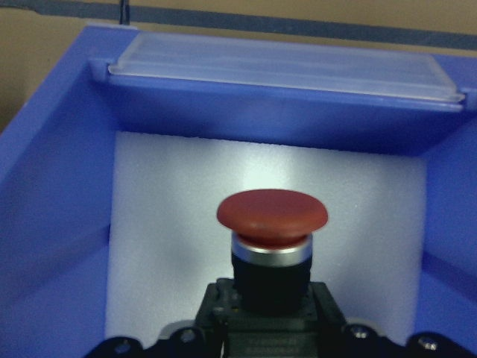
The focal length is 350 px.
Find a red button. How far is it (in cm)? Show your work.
Pixel: (272, 218)
Edge pixels: (218, 218), (327, 218)
Span in the image = 327 − 218 = 109 px
Actual span ≈ 4.3 cm
Distance = focal length × actual span / span in the image = 350 × 4.3 / 109 = 13.8 cm
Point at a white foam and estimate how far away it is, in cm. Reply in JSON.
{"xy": [169, 245], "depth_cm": 19.7}
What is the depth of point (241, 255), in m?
0.129
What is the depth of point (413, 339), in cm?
10.6
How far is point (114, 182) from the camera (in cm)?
19.3
